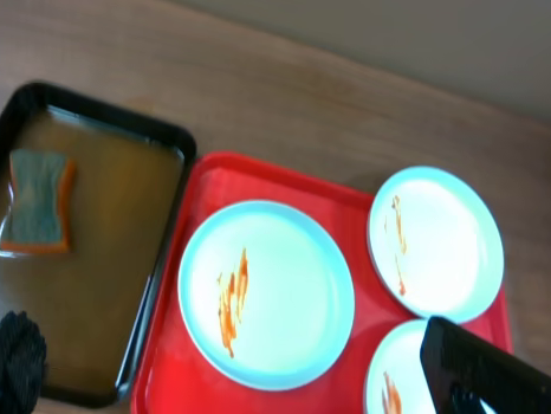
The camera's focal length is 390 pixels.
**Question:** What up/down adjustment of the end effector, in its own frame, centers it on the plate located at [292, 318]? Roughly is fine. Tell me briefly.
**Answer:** Shift 0.21 m down.

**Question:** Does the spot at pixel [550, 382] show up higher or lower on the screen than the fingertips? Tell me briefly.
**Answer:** In the frame, the spot at pixel [550, 382] appears lower than the fingertips.

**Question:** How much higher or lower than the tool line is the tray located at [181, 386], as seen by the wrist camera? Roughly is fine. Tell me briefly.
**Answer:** Estimate: 0.23 m down.

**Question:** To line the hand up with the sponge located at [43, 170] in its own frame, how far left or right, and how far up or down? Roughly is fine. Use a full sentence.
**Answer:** It's 0.17 m to the left and 0.06 m down in the gripper's frame.

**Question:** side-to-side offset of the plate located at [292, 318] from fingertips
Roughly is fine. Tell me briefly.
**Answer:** That's 0.06 m to the right.

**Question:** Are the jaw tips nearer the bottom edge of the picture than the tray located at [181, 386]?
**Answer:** No.

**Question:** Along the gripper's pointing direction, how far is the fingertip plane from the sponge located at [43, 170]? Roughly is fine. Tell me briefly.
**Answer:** Approximately 0.26 m.

